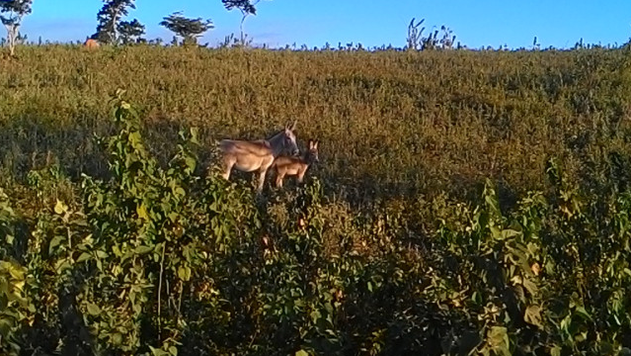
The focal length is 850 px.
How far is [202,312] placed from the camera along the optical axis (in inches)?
221

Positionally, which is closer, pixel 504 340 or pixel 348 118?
pixel 504 340

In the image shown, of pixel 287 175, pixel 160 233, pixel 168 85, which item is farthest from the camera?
pixel 168 85

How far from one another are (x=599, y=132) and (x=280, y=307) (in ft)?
37.0

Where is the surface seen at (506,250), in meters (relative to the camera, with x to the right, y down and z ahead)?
(0.95, 0.36, 4.21)

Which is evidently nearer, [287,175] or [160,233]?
[160,233]

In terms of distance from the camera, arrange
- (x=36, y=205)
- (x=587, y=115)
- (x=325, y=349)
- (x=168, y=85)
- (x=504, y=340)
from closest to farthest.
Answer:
1. (x=504, y=340)
2. (x=325, y=349)
3. (x=36, y=205)
4. (x=587, y=115)
5. (x=168, y=85)

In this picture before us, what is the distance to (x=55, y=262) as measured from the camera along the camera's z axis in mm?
5310

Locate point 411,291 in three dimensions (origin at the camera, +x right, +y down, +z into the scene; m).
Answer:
(0.62, 0.73, 5.51)

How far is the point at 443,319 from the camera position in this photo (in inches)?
191

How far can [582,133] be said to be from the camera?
585 inches

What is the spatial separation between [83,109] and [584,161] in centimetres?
1103

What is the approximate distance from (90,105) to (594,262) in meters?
14.7

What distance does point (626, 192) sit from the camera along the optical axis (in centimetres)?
700

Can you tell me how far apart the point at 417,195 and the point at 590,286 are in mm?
5400

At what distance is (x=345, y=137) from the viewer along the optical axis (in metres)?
15.7

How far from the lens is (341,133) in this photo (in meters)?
16.0

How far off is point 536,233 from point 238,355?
2194 millimetres

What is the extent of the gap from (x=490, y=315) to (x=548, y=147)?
1051 cm

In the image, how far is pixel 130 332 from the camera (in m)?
4.71

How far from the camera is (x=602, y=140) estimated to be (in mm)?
14222

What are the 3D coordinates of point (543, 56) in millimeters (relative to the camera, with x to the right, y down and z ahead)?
(6786, -3595, 24746)

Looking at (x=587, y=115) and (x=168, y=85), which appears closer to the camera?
(x=587, y=115)
